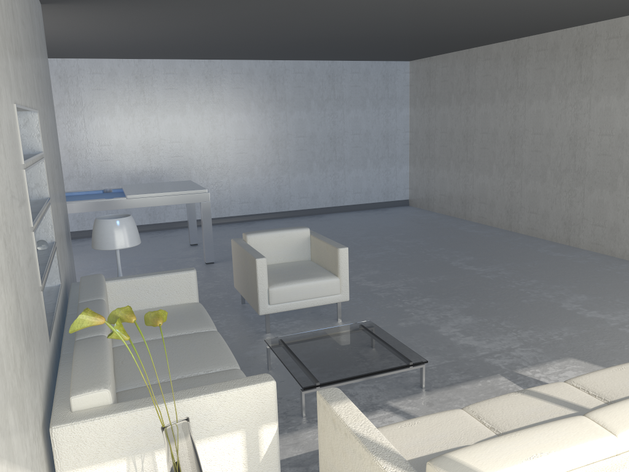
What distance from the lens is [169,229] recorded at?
27.4 ft

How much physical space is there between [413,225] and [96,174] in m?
4.65

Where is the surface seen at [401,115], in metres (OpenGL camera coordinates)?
(1.51, 2.10, -9.47)

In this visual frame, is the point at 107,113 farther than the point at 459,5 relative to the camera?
Yes

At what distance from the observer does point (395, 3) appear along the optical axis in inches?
179

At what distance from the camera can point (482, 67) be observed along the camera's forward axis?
25.0 feet

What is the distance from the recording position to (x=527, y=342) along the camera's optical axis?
3827 millimetres

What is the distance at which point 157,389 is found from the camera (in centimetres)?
252

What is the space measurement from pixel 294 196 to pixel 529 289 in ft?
15.7

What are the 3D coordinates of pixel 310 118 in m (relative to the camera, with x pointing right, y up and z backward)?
(-0.06, 1.90, -8.87)

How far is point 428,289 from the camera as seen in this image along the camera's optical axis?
16.6 feet

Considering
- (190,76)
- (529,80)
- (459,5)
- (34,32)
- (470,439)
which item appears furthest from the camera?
(190,76)

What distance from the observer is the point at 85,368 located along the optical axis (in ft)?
6.97

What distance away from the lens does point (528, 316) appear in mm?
4296

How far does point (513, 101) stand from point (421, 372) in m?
5.09

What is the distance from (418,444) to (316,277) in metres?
2.27

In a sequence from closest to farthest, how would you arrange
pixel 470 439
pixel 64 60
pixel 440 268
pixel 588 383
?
1. pixel 470 439
2. pixel 588 383
3. pixel 440 268
4. pixel 64 60

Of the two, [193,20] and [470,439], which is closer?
[470,439]

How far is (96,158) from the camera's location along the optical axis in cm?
779

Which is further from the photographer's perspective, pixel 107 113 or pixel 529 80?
pixel 107 113

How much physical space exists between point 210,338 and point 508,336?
7.10 feet

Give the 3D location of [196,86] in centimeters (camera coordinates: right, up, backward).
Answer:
(-176, 222, -811)

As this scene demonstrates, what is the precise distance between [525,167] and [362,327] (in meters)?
4.41
